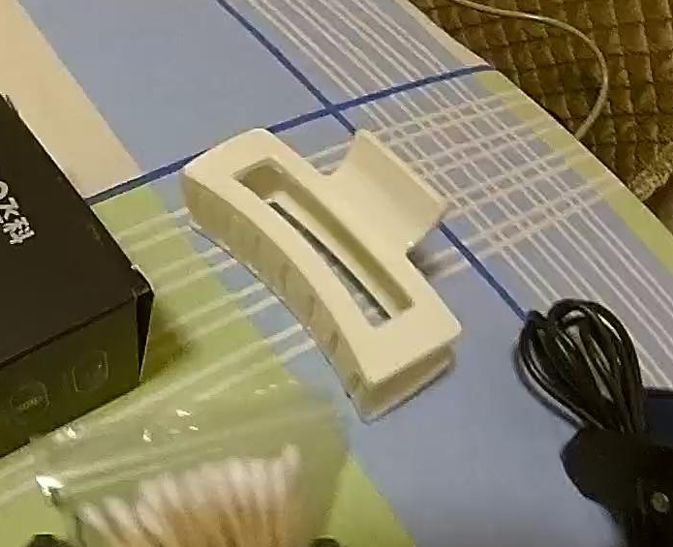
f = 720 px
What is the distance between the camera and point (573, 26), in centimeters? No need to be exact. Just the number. 67
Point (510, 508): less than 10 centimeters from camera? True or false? false
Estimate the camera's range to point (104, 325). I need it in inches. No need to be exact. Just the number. 6
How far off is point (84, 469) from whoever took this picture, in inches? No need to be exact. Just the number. 6
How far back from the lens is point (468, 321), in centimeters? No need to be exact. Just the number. 22
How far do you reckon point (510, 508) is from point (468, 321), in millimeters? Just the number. 59
